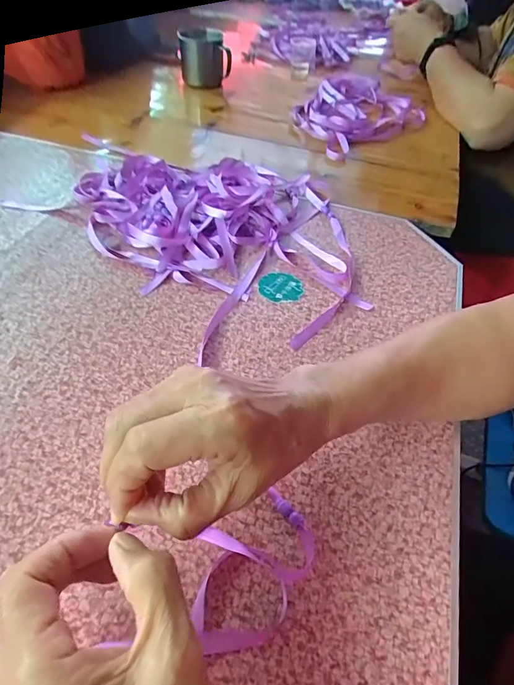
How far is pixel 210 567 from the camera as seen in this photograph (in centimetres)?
25.5

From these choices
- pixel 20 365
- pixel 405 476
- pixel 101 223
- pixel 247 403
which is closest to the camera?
pixel 247 403

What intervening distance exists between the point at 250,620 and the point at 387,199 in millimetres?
512

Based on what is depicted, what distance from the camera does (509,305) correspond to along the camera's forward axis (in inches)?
12.33

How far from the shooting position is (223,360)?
0.36m

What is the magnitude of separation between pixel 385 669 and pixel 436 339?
206 millimetres

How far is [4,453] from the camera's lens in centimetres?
29.4

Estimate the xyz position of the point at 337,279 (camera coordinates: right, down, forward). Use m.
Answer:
(0.085, -0.067, 0.431)

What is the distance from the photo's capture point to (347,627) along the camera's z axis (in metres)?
0.24

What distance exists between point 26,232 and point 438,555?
1.639 ft

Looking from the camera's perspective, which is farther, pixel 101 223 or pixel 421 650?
pixel 101 223

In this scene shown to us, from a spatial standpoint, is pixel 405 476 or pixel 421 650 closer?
pixel 421 650

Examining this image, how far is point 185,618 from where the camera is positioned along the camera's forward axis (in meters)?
0.17

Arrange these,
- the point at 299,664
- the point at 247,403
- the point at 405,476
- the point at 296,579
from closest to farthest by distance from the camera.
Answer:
the point at 247,403
the point at 299,664
the point at 296,579
the point at 405,476

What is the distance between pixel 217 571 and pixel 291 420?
4.49 inches

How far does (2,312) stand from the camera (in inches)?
14.98

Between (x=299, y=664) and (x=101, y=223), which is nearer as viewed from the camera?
(x=299, y=664)

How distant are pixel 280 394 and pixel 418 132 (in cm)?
64.7

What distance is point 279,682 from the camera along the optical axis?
22.1 centimetres

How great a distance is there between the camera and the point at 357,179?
0.58 meters

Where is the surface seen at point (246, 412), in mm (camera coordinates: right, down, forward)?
(-5, 34, 198)

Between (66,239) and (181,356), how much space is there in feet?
0.71

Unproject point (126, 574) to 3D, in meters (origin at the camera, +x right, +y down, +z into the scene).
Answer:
(-0.056, 0.099, 0.175)
